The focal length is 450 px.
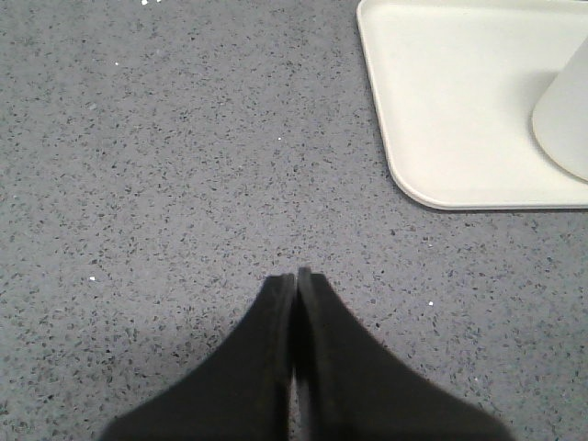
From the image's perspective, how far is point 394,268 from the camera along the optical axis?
0.27 m

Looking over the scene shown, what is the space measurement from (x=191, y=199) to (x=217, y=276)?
5.3 cm

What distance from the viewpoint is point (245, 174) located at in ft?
0.95

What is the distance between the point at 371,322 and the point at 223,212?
107 millimetres

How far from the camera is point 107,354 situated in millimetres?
226

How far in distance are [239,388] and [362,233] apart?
8.46 inches

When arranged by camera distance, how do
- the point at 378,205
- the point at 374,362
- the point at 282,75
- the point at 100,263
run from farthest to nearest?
1. the point at 282,75
2. the point at 378,205
3. the point at 100,263
4. the point at 374,362

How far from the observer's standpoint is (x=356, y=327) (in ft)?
0.29

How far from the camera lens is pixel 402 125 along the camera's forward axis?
325mm

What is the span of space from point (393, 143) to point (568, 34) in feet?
0.73

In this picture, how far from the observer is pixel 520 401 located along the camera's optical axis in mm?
233

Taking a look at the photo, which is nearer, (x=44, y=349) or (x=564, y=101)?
(x=44, y=349)

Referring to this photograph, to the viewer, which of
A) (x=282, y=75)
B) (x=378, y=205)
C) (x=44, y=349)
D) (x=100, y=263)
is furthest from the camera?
(x=282, y=75)

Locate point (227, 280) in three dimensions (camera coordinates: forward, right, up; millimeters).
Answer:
(251, -38, -45)

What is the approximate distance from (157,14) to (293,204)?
0.20 m

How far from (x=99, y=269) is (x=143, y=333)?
4.5 centimetres

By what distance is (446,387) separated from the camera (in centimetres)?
23.3

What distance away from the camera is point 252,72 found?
0.34m

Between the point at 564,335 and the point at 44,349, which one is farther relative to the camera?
the point at 564,335

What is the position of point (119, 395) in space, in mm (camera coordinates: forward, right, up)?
(216, -83, -93)

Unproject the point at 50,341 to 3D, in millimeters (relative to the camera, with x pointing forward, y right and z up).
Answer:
(226, -121, -70)

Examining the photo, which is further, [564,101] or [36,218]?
[564,101]

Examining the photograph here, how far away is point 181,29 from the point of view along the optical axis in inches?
14.05
